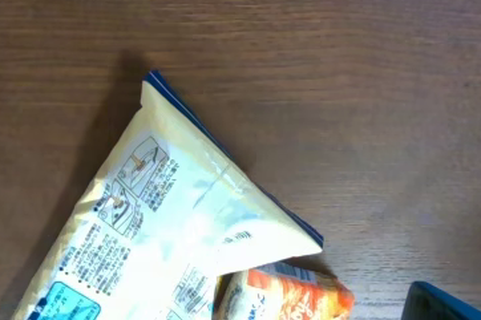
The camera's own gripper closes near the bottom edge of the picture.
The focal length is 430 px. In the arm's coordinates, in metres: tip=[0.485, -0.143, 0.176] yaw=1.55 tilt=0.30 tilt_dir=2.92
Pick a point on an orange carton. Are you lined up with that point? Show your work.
Orange carton: at (286, 307)
Where the gripper would land: (176, 180)
Gap right in the picture ≈ 0.069 m
Gap up in the picture ≈ -0.087 m
Picture right, in the arm's axes = (cos(yaw), sin(yaw)) = (cos(1.55), sin(1.55)) = (0.021, 1.000)
Picture up, in the arm's axes = (-sin(yaw), cos(yaw)) = (-1.000, 0.021)
Move = gap right * picture right + gap up * picture up = 0.069 * (0.021, 1.000) + (-0.087) * (-1.000, 0.021) = (0.088, 0.067) m
New position = tip + move = (0.485, -0.143) + (0.088, 0.067) = (0.573, -0.076) m
Length of the move = sqrt(0.088^2 + 0.067^2) = 0.111 m
Lined up (within 0.02 m)? 0.111 >= 0.02, so no
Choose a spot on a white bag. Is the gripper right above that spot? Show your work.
White bag: at (173, 223)
Where the gripper would land: (176, 180)
Gap right in the picture ≈ -0.002 m
Gap up in the picture ≈ -0.023 m
Picture right, in the arm's axes = (cos(yaw), sin(yaw)) = (cos(1.55), sin(1.55)) = (0.021, 1.000)
Picture up, in the arm's axes = (-sin(yaw), cos(yaw)) = (-1.000, 0.021)
Move = gap right * picture right + gap up * picture up = -0.002 * (0.021, 1.000) + (-0.023) * (-1.000, 0.021) = (0.023, -0.002) m
New position = tip + move = (0.485, -0.143) + (0.023, -0.002) = (0.508, -0.145) m
Length of the move = sqrt(0.023^2 + (-0.002)^2) = 0.023 m
Lined up (within 0.02 m)? 0.023 >= 0.02, so no
